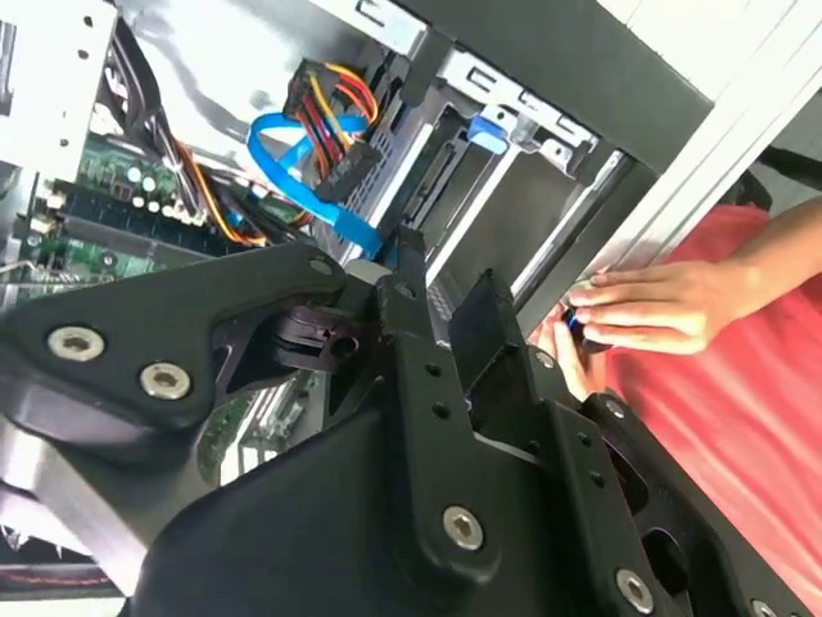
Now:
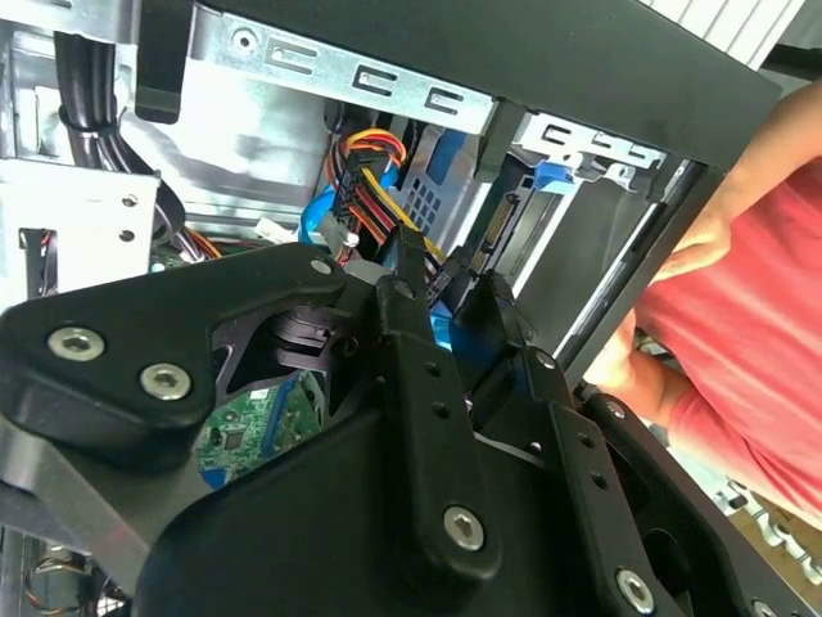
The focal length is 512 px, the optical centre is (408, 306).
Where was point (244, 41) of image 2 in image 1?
out of view
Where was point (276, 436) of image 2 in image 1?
hidden
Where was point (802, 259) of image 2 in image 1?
[791, 354]
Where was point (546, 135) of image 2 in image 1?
[471, 77]
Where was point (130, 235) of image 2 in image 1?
[85, 55]
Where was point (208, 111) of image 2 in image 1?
[227, 55]
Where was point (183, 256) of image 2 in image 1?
[166, 163]
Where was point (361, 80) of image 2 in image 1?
out of view
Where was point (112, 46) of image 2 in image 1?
out of view
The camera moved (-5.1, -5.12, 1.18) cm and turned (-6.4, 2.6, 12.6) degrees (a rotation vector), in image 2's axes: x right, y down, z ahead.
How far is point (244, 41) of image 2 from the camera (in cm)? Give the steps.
Match in image 1: out of view, so can't triangulate
Estimated depth ≈ 10.9 cm
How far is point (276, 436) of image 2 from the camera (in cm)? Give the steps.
Match in image 1: hidden, so can't triangulate
Estimated depth ≈ 42.0 cm
